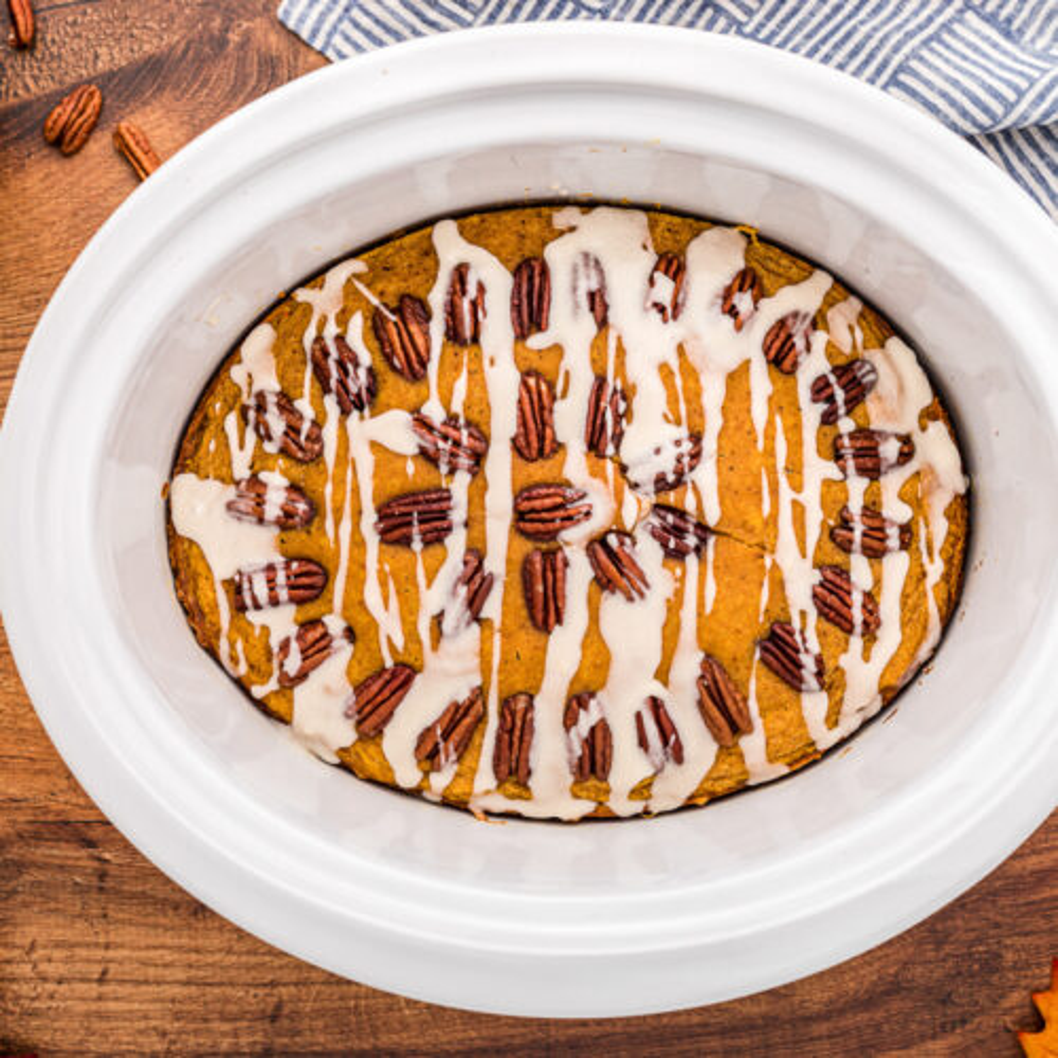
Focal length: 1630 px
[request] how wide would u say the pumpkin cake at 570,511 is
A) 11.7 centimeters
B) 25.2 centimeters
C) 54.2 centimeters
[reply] B) 25.2 centimeters
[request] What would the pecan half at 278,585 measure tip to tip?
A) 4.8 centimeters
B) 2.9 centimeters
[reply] B) 2.9 centimeters
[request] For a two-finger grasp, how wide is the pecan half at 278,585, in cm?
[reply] 1.4 centimeters.
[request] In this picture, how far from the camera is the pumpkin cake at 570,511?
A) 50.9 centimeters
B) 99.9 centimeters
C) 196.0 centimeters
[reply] A) 50.9 centimeters
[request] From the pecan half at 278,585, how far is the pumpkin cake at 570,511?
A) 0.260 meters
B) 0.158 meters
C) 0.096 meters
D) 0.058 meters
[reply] C) 0.096 meters
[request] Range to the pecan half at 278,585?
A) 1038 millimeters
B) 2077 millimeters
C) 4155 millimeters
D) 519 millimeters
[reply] D) 519 millimeters
